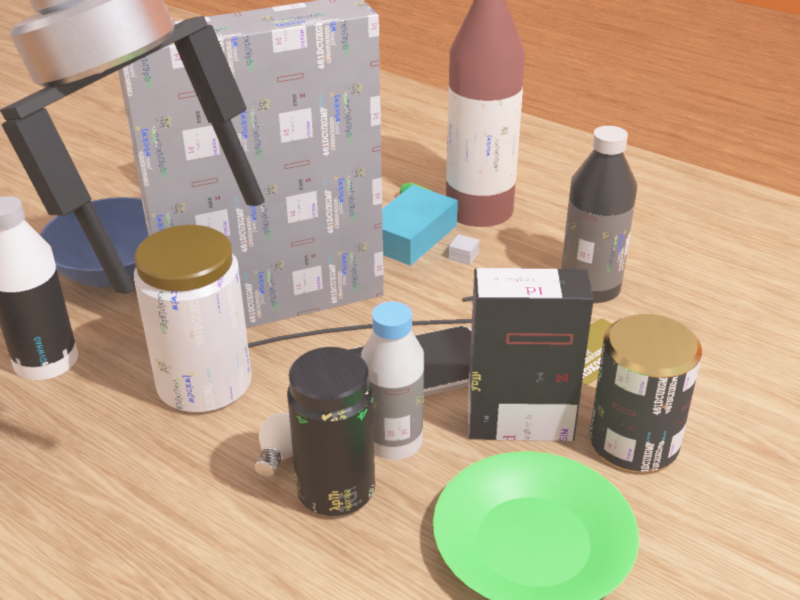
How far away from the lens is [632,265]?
3.422ft

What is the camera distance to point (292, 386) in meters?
0.715

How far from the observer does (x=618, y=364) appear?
76.0 cm

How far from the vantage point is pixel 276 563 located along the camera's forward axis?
0.744 m

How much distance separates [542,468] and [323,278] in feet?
0.957

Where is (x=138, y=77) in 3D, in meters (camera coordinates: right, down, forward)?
(-0.202, -0.172, 0.785)

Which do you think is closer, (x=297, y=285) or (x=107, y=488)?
(x=107, y=488)

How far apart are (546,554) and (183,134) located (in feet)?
1.433

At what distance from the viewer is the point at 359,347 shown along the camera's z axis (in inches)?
36.52

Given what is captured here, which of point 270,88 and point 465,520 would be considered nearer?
point 465,520

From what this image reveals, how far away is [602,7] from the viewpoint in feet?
11.931

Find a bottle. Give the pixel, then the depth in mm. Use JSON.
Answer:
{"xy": [32, 300], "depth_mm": 857}

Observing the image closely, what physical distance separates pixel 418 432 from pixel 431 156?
0.492 m

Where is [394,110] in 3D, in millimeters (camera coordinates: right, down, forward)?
(-7, -248, 1324)

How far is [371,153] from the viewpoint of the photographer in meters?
0.903

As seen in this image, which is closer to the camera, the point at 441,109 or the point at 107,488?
the point at 107,488

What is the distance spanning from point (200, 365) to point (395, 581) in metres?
0.242

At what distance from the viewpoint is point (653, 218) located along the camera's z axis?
1.114 m
